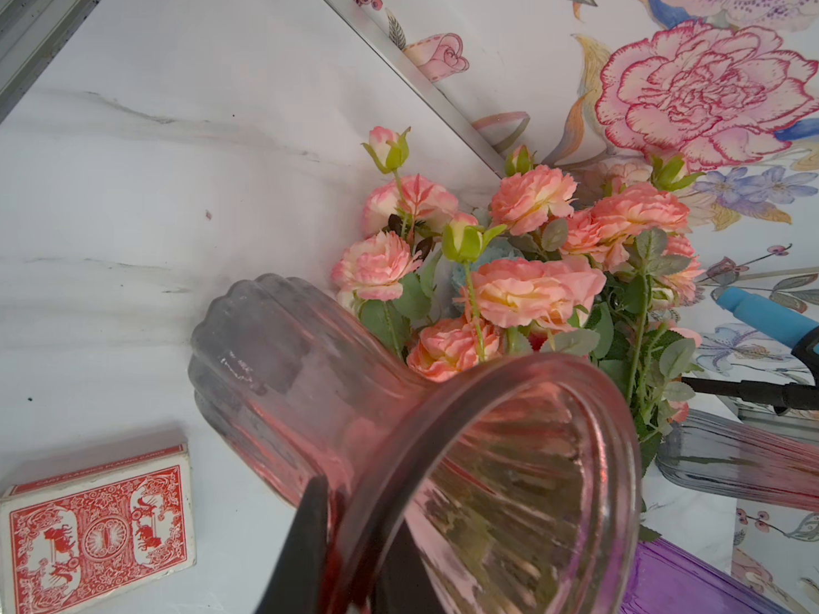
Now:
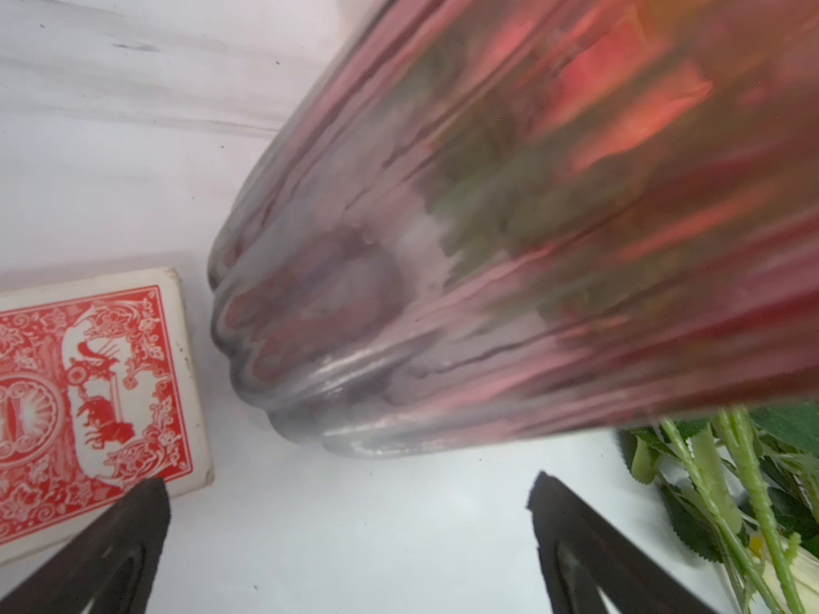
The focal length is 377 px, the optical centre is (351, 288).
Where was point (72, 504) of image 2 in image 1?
[130, 576]
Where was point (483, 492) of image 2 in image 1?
hidden
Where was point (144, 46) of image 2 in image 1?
[181, 289]
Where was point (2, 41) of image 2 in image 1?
[99, 299]
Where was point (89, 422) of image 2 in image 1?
[140, 538]
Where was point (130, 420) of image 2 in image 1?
[159, 536]
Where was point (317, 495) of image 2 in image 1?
[248, 560]
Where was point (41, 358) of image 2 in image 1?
[120, 507]
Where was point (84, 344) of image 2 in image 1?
[140, 499]
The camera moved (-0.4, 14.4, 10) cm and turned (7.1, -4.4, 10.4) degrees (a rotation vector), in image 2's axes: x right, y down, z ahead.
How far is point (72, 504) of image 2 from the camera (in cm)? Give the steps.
Same point in image 1: (130, 576)
Lens distortion: small, but non-square pixels can throw off triangulation
Estimated depth ≈ 9.9 cm
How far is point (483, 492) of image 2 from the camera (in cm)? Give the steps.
Same point in image 1: hidden, so can't triangulate
Estimated depth ≈ 16.6 cm
